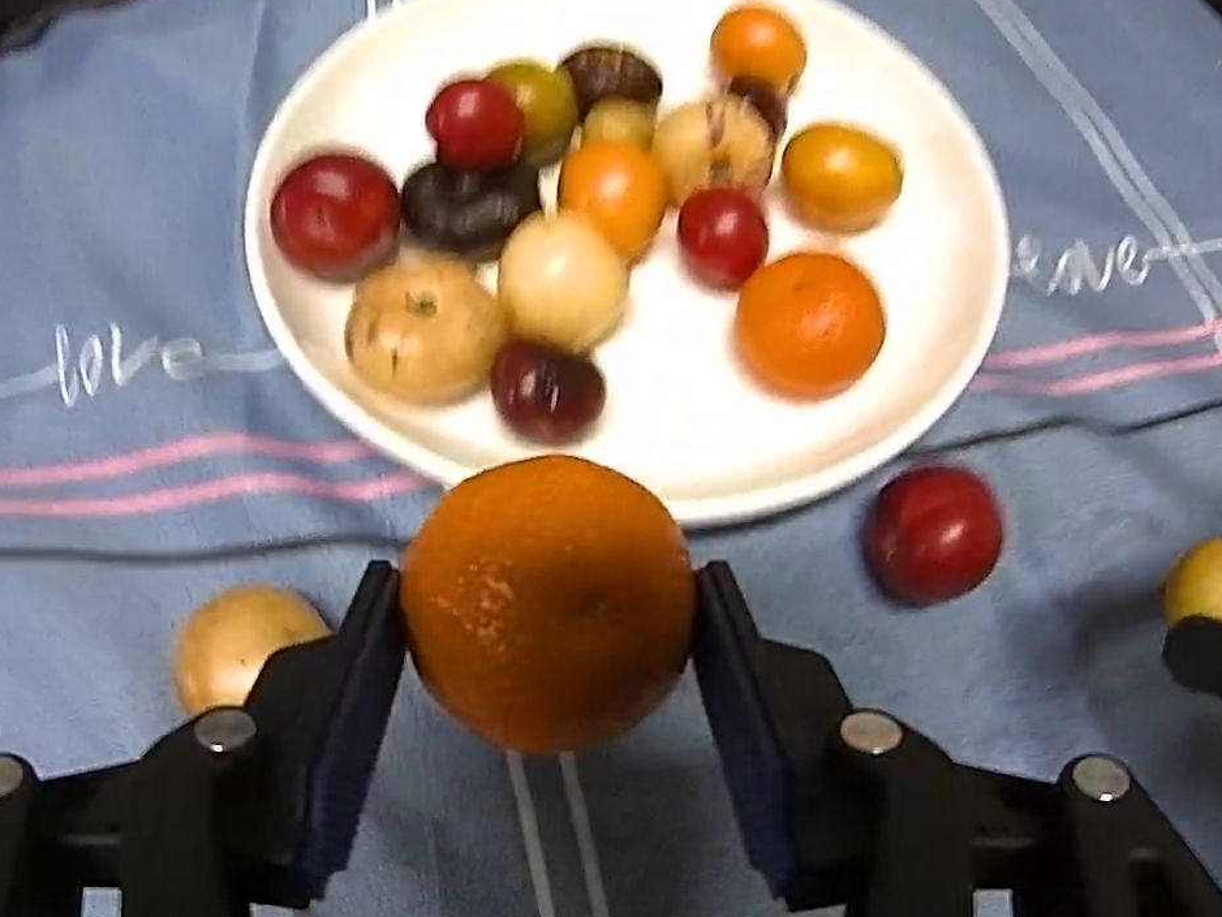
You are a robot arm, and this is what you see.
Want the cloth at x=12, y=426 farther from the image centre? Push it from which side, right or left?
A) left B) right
B
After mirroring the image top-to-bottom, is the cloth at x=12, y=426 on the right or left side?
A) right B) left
B
